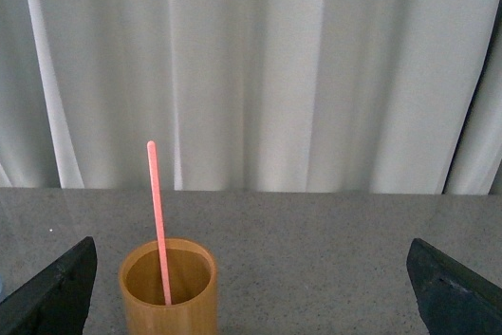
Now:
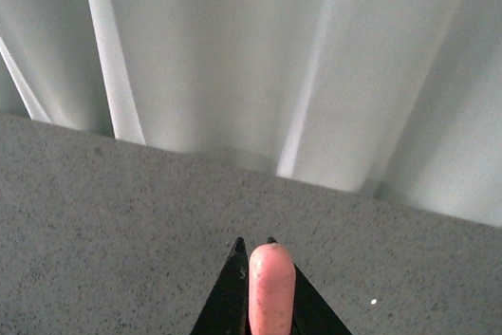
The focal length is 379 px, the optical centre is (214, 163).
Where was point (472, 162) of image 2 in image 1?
[274, 152]
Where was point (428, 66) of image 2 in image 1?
[234, 104]
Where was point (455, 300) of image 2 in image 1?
[280, 223]
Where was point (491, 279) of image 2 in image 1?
[298, 211]
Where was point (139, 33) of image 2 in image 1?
[77, 108]
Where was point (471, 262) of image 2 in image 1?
[288, 206]
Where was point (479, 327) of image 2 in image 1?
[292, 232]
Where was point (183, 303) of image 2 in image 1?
[124, 254]
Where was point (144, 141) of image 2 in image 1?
[83, 185]
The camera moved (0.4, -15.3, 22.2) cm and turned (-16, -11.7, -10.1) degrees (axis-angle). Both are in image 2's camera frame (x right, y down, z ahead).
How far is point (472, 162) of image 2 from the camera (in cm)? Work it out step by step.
In image 1: (274, 152)
Lens distortion: small
Corrected for the turn = (274, 152) rotated by (16, 11.7, 10.1) degrees = (373, 58)
Parallax in y = 58 − 162 = -104 px
Pixels from centre = 58 − 163 = -105 px
Depth = (focal length × move down − pixels from centre × move ahead) / parallax = (379 × (-15.3) − (-105) × 22.2) / (-104) = (-5798.7 − (-2331)) / (-104) = -3467.7 / (-104) = 33.3 cm
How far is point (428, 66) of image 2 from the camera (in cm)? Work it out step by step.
In image 1: (234, 104)
Lens distortion: small
Corrected for the turn = (234, 104) rotated by (16, 11.7, 10.1) degrees = (341, -4)
Parallax in x = 341 − 428 = -87 px
Pixels from centre = 341 − 214 = 127 px
Depth = (focal length × move right − pixels from centre × move ahead) / parallax = (379 × 0.4 − 127 × 22.2) / (-87) = (151.6 − 2819.4) / (-87) = -2667.8 / (-87) = 30.7 cm
